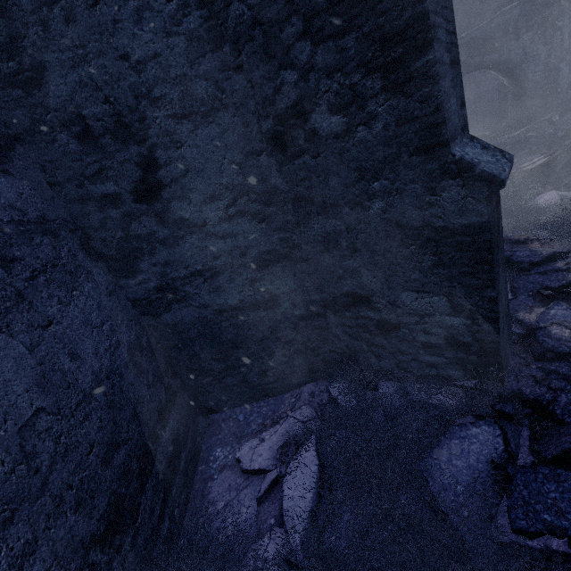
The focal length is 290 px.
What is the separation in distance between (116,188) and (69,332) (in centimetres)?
136

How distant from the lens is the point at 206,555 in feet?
7.21

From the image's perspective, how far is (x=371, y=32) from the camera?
1700 millimetres

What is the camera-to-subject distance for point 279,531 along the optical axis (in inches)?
91.7

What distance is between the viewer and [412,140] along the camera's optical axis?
1876 mm

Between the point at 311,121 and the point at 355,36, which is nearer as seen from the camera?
the point at 355,36

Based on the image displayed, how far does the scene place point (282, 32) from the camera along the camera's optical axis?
1973 mm

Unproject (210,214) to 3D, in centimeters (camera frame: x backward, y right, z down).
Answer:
(-281, -74, -70)

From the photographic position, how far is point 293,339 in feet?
11.3

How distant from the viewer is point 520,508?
5.58ft

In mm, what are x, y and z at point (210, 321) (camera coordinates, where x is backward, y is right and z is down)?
(-3322, -877, 420)

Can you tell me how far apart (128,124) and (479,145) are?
281 cm

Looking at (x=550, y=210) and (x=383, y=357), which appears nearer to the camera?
(x=383, y=357)

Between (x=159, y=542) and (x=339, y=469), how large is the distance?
1.61 m

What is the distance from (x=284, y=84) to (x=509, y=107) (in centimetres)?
1423

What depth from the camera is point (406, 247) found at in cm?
226

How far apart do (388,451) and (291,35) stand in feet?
10.8

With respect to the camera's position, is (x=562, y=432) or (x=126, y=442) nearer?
(x=562, y=432)

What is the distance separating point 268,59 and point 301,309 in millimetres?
2288

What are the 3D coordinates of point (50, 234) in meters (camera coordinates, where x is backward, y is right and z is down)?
(-2.48, -2.04, -0.45)

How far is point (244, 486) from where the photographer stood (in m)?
2.83

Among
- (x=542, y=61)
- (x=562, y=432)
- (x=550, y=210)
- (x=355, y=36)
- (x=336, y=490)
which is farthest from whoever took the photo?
(x=542, y=61)

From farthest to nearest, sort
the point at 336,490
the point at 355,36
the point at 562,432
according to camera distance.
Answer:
the point at 336,490 → the point at 562,432 → the point at 355,36
